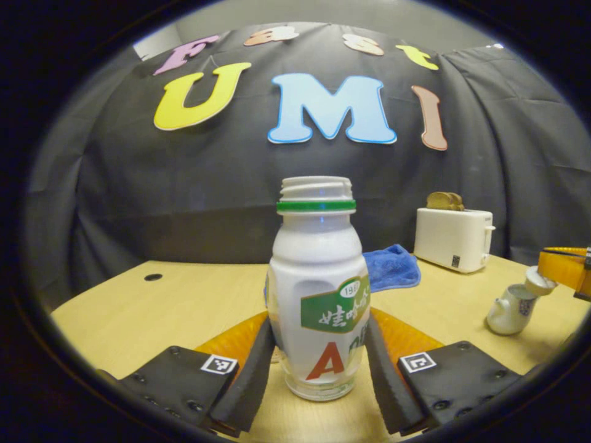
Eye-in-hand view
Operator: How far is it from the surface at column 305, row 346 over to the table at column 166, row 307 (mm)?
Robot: 359
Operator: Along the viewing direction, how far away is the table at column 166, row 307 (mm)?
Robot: 297
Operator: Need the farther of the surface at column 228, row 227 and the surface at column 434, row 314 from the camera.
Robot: surface at column 228, row 227
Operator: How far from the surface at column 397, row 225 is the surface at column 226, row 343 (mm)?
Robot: 579
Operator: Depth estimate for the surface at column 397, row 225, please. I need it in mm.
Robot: 545
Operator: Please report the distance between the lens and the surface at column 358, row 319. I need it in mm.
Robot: 89
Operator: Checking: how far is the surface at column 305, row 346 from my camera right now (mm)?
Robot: 87
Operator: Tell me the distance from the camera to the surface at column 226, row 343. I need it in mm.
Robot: 85
